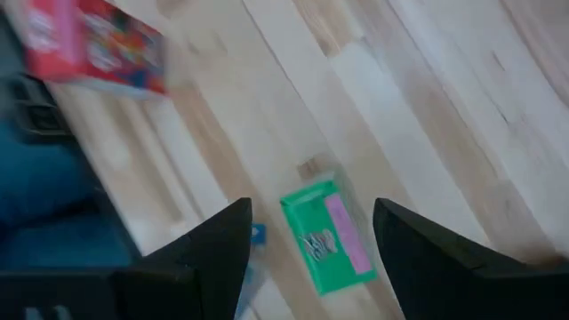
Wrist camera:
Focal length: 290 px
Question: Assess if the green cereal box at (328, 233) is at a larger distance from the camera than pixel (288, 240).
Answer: No

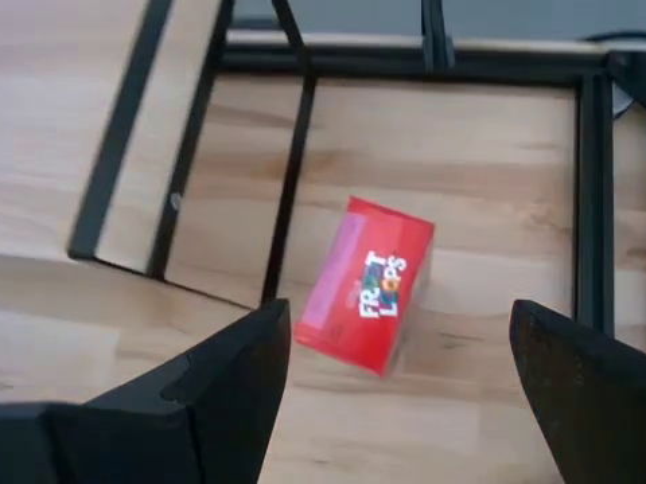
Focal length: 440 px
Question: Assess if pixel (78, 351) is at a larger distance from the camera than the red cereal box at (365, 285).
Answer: Yes

